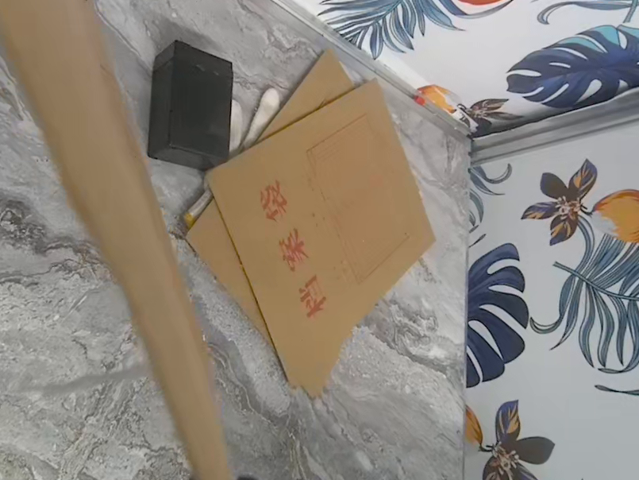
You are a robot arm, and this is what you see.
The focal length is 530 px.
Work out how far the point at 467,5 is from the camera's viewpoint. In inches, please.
26.5
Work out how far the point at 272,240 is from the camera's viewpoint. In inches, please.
23.0
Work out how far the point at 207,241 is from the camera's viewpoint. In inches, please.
20.6
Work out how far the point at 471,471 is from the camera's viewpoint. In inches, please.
34.1
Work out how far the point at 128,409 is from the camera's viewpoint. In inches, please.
18.0
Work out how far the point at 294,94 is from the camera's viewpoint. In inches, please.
25.3
